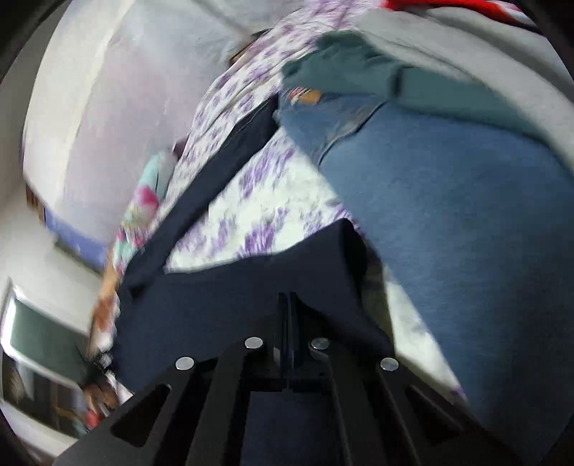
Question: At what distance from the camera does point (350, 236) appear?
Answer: Roughly 102 millimeters.

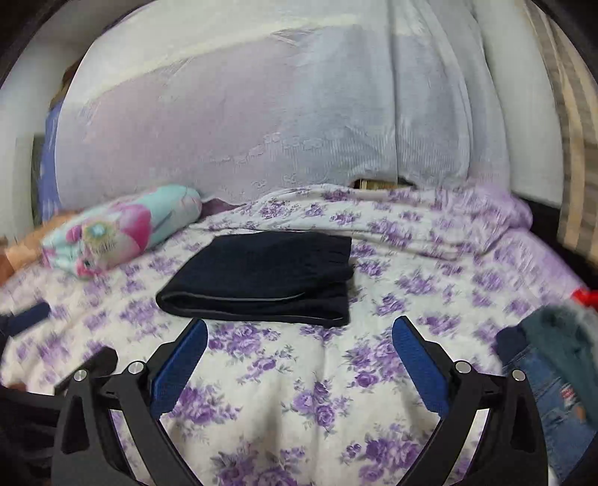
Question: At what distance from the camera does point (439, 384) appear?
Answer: Roughly 60 millimeters.

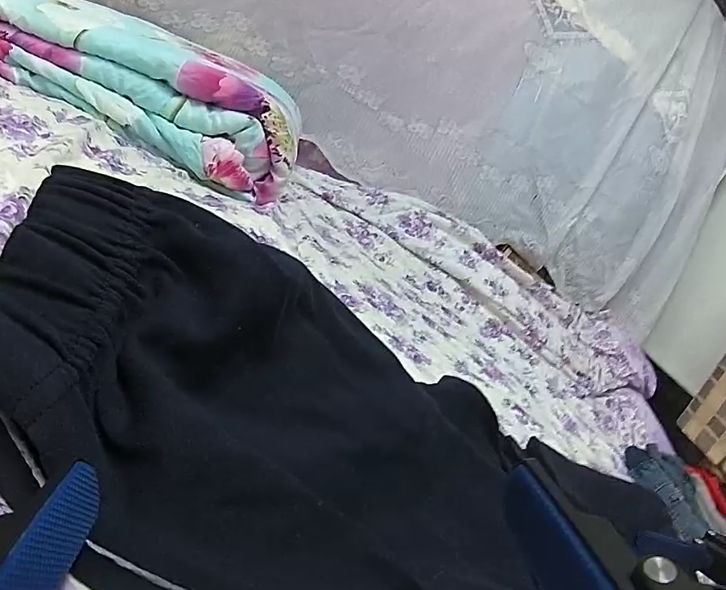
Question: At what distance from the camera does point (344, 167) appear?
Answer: Roughly 933 millimeters.

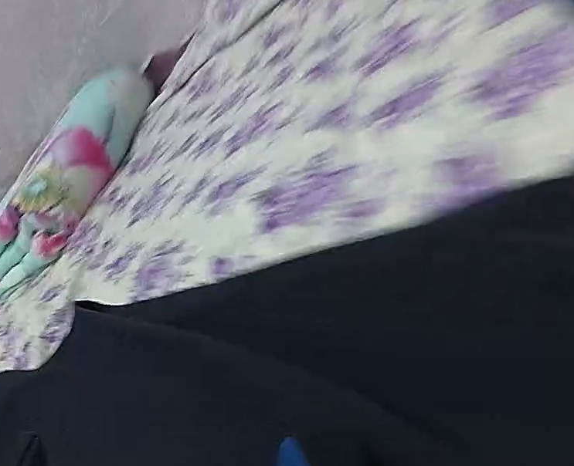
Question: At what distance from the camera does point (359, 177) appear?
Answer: Roughly 273 millimeters.

